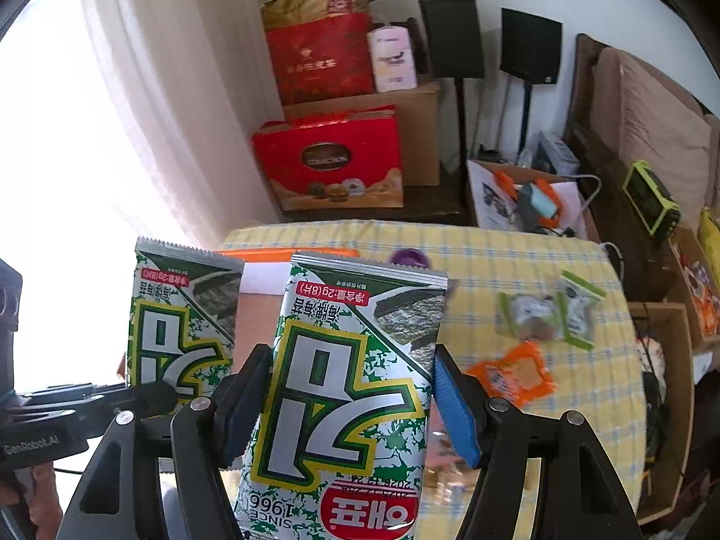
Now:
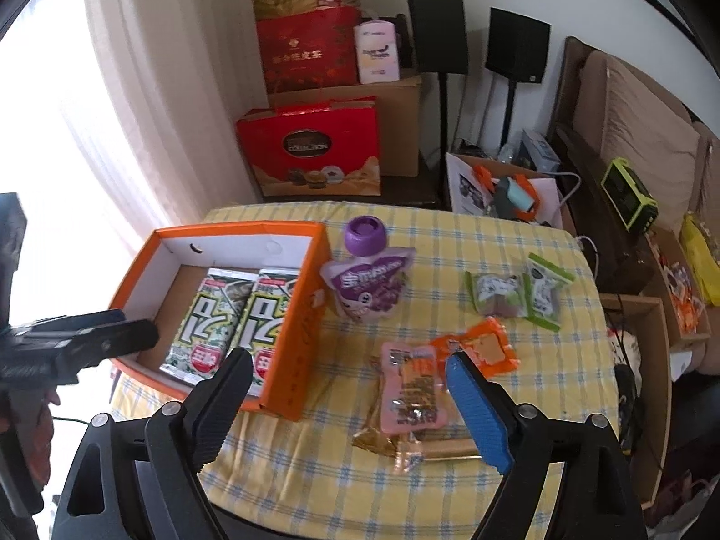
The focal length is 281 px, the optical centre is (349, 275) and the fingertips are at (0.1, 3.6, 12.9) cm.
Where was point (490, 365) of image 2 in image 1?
[527, 390]
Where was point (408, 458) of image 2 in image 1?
[449, 488]
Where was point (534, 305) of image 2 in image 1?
[569, 326]
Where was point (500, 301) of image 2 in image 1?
[537, 324]
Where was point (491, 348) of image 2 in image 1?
[529, 372]
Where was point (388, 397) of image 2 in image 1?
[431, 430]
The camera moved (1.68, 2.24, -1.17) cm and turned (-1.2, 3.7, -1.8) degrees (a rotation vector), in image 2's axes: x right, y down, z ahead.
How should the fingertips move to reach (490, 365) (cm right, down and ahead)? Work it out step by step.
In image 1: (527, 390)
Lens distortion: too large to triangulate
Depth by eye ≈ 22.7 cm
Right of the camera ≈ 13.1 cm
Down from the camera ≈ 8.3 cm
From the fingertips = (right, down, depth) - fingertips = (13.1, 8.3, 22.7) - (0.1, 3.6, 12.9) = (13.0, 4.7, 9.8) cm
Would the fingertips close on that exact spot? no
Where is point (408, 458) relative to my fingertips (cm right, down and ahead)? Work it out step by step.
In image 1: (449, 488)
Lens distortion: too large to triangulate
Depth by eye ≈ 18.2 cm
Right of the camera ≈ 4.6 cm
Down from the camera ≈ 14.3 cm
From the fingertips = (right, down, depth) - fingertips = (4.6, 14.3, 18.2) - (0.1, 3.6, 12.9) = (4.5, 10.7, 5.3) cm
Would the fingertips close on that exact spot? no
